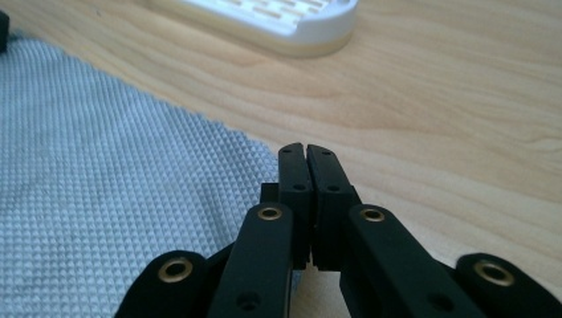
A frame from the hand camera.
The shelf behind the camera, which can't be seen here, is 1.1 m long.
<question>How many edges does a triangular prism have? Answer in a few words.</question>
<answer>It has nine edges</answer>
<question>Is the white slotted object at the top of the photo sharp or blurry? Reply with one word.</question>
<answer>Blurry</answer>
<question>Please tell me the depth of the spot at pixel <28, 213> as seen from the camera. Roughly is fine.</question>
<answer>120 millimeters</answer>
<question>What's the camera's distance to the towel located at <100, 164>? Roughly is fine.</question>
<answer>136 millimeters</answer>
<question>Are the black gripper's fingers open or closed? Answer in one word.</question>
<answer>Closed</answer>
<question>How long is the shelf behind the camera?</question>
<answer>The shelf is 1.1 m long.</answer>
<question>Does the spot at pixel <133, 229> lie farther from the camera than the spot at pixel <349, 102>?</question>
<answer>nope</answer>
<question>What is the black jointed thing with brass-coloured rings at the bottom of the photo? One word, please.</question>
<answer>Gripper</answer>
